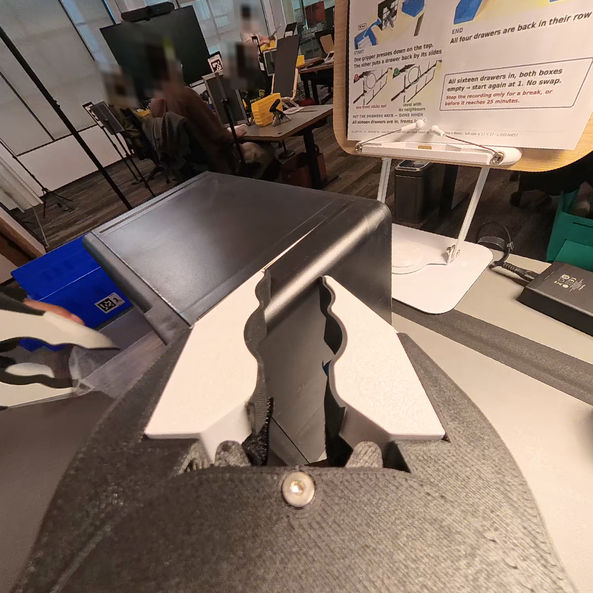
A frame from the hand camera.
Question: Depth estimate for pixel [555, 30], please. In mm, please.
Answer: 236 mm.

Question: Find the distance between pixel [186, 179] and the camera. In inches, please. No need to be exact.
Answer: Roughly 95 in.

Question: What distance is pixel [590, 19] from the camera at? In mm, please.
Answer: Looks like 221 mm.

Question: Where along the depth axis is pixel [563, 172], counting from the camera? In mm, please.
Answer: The depth is 1452 mm.

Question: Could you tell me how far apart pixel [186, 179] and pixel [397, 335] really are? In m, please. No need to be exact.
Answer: Roughly 2.74 m.

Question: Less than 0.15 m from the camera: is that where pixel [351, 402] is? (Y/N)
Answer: Y.

